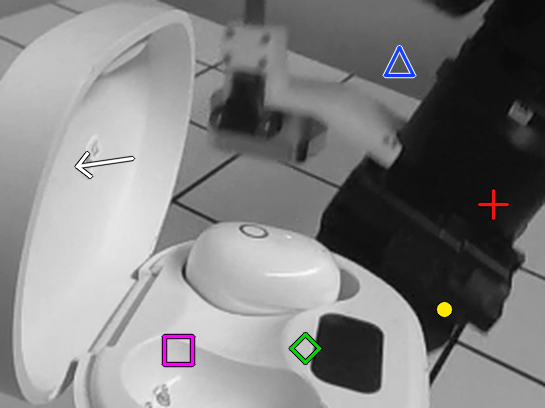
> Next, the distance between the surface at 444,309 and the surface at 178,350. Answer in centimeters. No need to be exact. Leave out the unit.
19
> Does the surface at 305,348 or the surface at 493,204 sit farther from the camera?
surface at 493,204
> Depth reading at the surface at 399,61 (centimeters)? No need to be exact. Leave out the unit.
78
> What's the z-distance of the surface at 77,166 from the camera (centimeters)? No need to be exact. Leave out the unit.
11
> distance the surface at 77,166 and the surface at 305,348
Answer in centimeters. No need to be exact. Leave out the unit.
4
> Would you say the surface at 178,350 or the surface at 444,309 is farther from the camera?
surface at 444,309
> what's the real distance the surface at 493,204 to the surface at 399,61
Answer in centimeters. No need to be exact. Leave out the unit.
54
